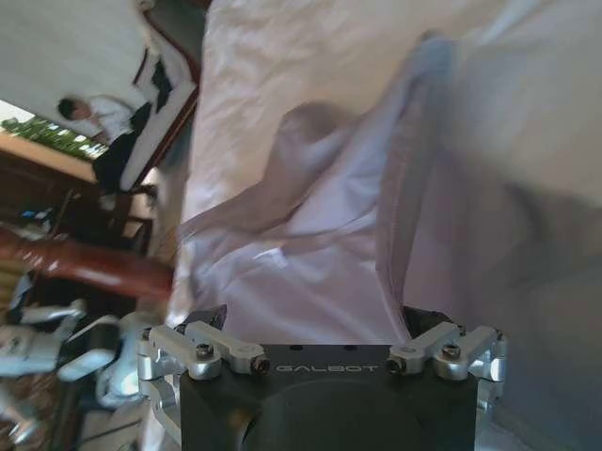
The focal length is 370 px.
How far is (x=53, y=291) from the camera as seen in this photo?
2774mm

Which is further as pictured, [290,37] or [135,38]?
[135,38]

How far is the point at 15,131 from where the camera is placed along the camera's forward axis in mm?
4812

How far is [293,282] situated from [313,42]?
42.0 cm

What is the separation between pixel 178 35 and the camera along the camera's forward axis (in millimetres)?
2738

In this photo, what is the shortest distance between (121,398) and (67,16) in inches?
124.81

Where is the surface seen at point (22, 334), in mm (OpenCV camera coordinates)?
(-1665, 650, 2211)

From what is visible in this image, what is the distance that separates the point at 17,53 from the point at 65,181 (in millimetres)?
1662

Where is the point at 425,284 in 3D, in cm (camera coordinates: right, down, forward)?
(10.4, 4.6, 29.7)

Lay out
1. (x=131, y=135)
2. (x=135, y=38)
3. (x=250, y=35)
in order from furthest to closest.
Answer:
(x=131, y=135) → (x=135, y=38) → (x=250, y=35)

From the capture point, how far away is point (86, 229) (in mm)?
3427

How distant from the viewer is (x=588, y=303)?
0.699 feet

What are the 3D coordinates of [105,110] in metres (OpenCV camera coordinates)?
(-1.961, -1.210, 3.755)

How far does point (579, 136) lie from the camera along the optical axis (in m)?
0.241

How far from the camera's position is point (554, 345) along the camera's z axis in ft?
0.722

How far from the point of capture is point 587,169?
233 mm

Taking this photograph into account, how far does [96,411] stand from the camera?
271.4cm

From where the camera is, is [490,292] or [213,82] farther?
[213,82]

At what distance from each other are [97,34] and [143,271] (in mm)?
3384

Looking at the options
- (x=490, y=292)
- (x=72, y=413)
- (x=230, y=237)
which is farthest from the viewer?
(x=72, y=413)

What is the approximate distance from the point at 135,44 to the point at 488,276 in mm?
3944

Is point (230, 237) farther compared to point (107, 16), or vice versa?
point (107, 16)

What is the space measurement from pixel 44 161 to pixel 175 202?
100.35 inches
